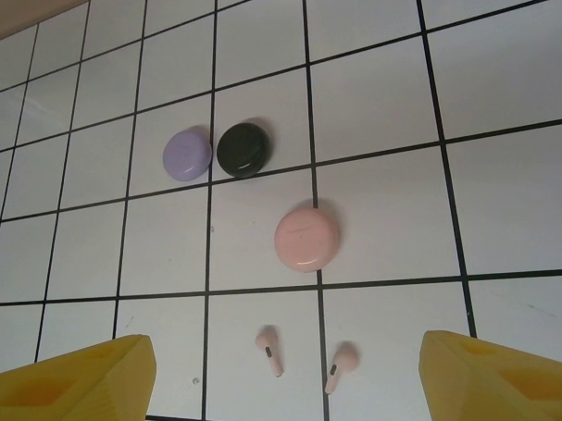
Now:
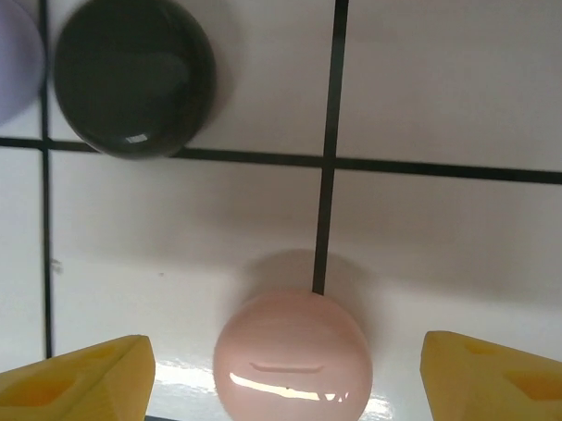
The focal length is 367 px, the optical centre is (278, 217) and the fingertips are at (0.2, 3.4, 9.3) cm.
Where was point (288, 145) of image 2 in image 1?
[297, 163]
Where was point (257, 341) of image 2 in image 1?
[288, 221]
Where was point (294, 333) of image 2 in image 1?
[301, 215]
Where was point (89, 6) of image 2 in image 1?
[228, 131]
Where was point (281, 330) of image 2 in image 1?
[296, 215]
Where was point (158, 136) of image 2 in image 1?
[250, 164]
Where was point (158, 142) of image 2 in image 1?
[251, 167]
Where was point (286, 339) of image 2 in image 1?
[298, 218]
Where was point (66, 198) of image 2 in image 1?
[217, 201]
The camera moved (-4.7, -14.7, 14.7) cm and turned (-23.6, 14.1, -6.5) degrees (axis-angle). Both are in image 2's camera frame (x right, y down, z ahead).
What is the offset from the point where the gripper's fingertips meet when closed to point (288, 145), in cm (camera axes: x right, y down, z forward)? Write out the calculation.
Match in image 1: (297, 163)
Lens distortion: small
With the camera's turn undone = (297, 163) rotated by (23.6, -14.1, 6.5) degrees = (217, -18)
Shift in y = -18 − 145 = -163 px
Pixels from centre = -18 − 217 = -235 px
Depth = (focal length × move down − pixels from centre × move ahead) ÷ shift = (367 × (-14.7) − (-235) × 14.7) ÷ (-163) = (-5394.9 − (-3454.5)) ÷ (-163) = -1940.4 ÷ (-163) = 11.9 cm
Right of the camera = (x − centre x) × depth ÷ focal length = (288 − 278) × 11.9 ÷ 367 = 0.3 cm
Down from the camera = (y − centre y) × depth ÷ focal length = (145 − 217) × 11.9 ÷ 367 = -2.3 cm
Offset = (right, down, depth) − fingertips = (0.3, -2.3, 11.9) − (0.2, 3.4, 9.3) = (0.1, -5.7, 2.6) cm
Would the fingertips close on that exact spot? no
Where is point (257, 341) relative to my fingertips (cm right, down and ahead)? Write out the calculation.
Match in image 1: (288, 221)
Lens distortion: small
With the camera's turn undone = (288, 221) rotated by (23.6, -14.1, 6.5) degrees = (201, 55)
Shift in y = 55 − 341 = -286 px
Pixels from centre = 55 − 217 = -162 px
Depth = (focal length × move down − pixels from centre × move ahead) ÷ shift = (367 × (-14.7) − (-162) × 14.7) ÷ (-286) = (-5394.9 − (-2381.4)) ÷ (-286) = -3013.5 ÷ (-286) = 10.5 cm
Right of the camera = (x − centre x) × depth ÷ focal length = (257 − 278) × 10.5 ÷ 367 = -0.6 cm
Down from the camera = (y − centre y) × depth ÷ focal length = (341 − 217) × 10.5 ÷ 367 = 3.5 cm
Offset = (right, down, depth) − fingertips = (-0.6, 3.5, 10.5) − (0.2, 3.4, 9.3) = (-0.8, 0.1, 1.2) cm
Would the fingertips close on that exact spot? maybe
